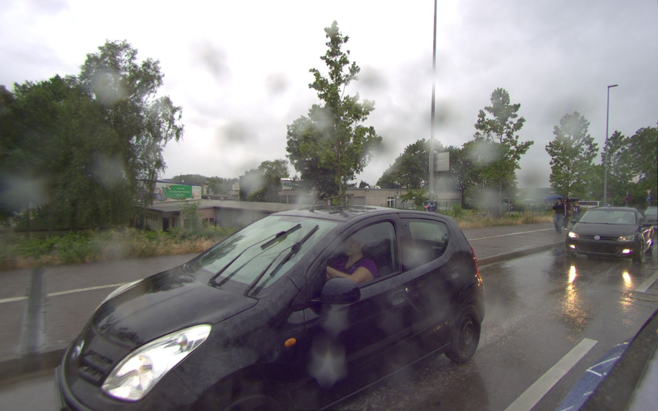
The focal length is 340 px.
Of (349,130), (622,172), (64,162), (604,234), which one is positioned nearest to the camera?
(604,234)

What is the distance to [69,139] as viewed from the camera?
2873 cm

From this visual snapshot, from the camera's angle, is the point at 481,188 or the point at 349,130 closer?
the point at 349,130

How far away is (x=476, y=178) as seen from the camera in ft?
231

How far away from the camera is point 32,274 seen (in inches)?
226

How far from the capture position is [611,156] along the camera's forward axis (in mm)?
36177

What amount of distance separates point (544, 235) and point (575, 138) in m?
20.6

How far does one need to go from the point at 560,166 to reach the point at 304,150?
88.2 feet

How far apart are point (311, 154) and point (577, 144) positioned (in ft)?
93.4

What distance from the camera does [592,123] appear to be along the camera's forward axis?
2793 centimetres

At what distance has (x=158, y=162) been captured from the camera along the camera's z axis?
3258 cm

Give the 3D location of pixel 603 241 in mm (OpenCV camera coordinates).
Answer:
(7425, 1036, 9056)

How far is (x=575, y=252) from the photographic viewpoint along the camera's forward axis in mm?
9361

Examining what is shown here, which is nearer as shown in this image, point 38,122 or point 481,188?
point 38,122

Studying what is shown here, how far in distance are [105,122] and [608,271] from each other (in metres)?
32.4

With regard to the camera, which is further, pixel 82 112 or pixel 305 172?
pixel 305 172

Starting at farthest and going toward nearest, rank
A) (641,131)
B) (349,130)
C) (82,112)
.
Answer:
(641,131), (82,112), (349,130)

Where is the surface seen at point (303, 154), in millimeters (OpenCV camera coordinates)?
(-849, -1793, 13365)

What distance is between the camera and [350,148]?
1250 cm

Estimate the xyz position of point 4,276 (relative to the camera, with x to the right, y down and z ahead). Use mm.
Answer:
(-5255, 1187, 5580)

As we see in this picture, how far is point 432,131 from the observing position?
1455 centimetres

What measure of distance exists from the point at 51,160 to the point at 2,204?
17.1 feet

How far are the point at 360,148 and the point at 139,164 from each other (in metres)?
28.4
